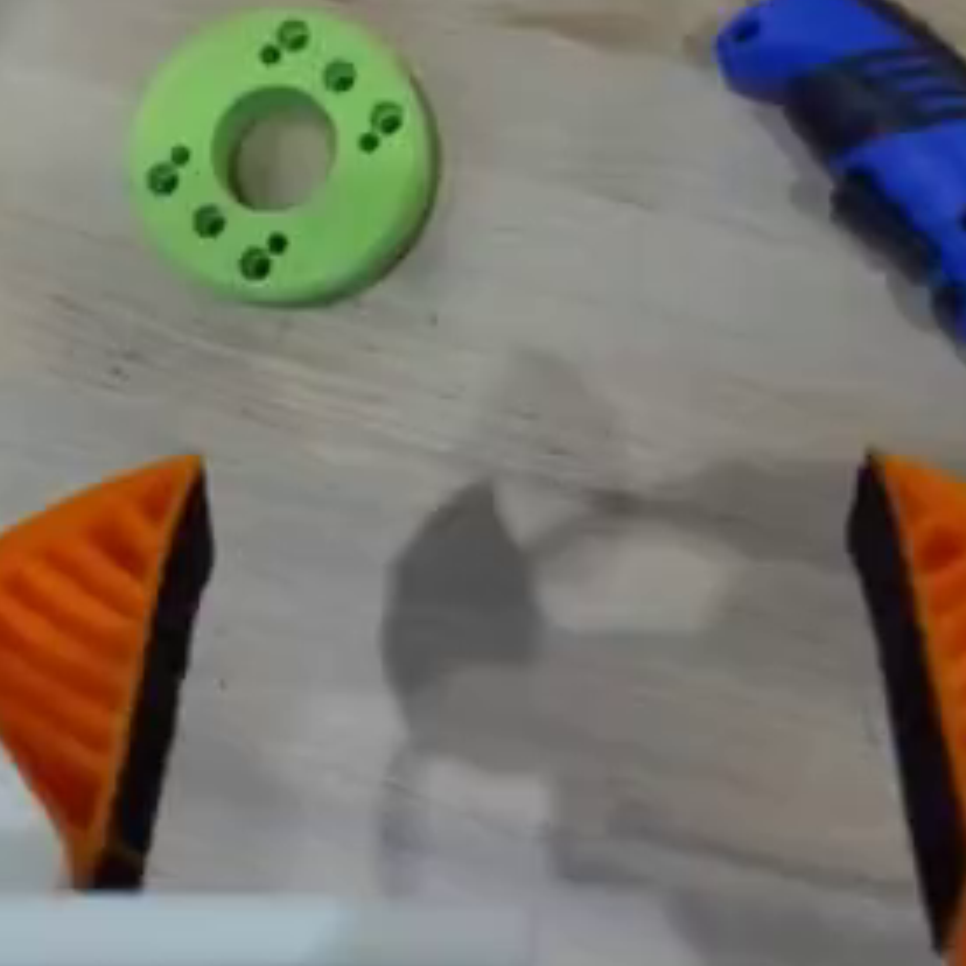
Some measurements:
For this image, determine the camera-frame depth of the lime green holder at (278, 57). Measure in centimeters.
~38.4 centimeters
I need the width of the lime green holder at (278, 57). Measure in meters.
~0.091 meters
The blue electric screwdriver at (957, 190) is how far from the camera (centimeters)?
~33.6 centimeters
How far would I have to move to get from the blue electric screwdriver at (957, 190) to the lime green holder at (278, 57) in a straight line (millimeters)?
~199 millimeters
